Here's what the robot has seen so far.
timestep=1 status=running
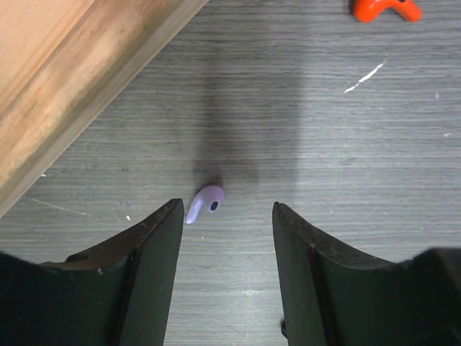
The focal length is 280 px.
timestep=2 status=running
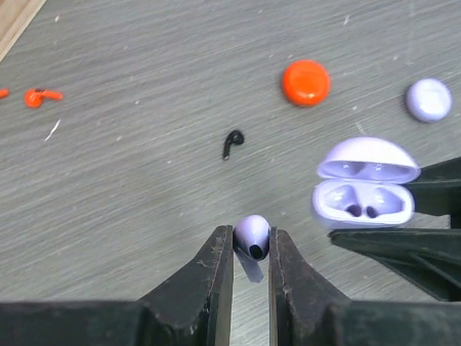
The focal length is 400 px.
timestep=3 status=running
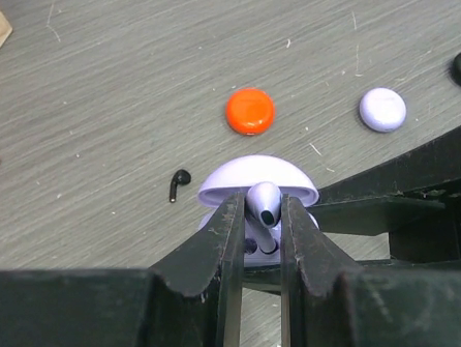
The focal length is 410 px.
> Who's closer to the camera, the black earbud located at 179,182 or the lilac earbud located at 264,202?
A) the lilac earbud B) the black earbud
A
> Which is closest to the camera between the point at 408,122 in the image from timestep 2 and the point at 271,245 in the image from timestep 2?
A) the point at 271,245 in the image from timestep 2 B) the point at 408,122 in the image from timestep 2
A
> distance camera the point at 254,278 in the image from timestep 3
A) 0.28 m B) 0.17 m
B
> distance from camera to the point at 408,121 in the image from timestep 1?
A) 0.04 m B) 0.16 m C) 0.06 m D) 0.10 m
B
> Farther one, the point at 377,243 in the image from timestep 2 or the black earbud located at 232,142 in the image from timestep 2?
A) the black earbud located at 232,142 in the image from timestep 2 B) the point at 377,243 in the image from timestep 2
A
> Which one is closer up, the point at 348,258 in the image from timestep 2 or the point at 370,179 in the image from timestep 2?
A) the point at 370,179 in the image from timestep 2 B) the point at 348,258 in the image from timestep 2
A
